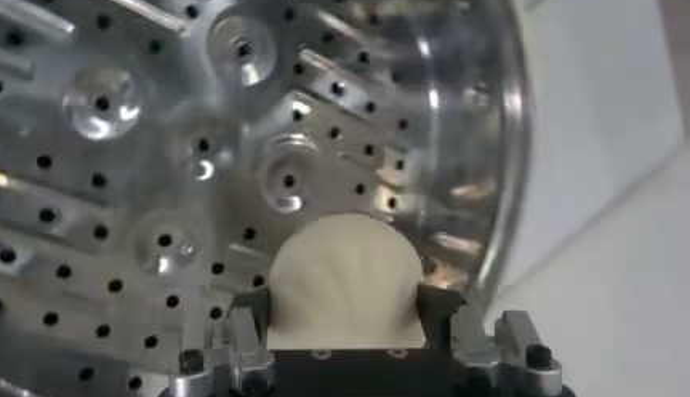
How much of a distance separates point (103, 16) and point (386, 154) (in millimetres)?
168

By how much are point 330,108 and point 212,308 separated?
12.6 cm

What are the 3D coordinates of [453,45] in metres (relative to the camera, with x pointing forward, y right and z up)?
(0.288, 0.059, 0.084)

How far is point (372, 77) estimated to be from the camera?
30.6 cm

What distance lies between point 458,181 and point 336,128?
0.248 feet

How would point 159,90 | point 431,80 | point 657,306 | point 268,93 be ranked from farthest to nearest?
point 657,306
point 431,80
point 268,93
point 159,90

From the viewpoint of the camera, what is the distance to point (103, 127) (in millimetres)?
239

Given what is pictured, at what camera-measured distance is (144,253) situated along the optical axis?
25.7cm

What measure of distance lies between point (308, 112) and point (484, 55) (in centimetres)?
9.7

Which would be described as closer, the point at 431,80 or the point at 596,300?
the point at 431,80

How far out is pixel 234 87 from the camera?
0.265 m

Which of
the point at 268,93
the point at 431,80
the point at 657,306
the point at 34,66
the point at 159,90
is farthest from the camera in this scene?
the point at 657,306

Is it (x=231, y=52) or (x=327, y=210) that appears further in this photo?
(x=327, y=210)

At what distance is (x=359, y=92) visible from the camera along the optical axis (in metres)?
0.303

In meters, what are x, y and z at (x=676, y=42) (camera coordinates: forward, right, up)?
(0.997, 0.620, 0.292)

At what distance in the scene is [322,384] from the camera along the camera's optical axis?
0.496 feet

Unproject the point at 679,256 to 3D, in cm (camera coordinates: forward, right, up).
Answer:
(53.8, 33.3, -5.8)

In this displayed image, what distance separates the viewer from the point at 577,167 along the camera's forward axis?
0.603m

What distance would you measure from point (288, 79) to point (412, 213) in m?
0.110

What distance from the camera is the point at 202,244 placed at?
270 mm

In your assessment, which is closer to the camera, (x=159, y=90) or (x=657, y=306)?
(x=159, y=90)

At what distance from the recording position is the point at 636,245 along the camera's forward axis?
57.4 cm

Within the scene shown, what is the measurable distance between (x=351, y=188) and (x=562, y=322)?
32.5cm
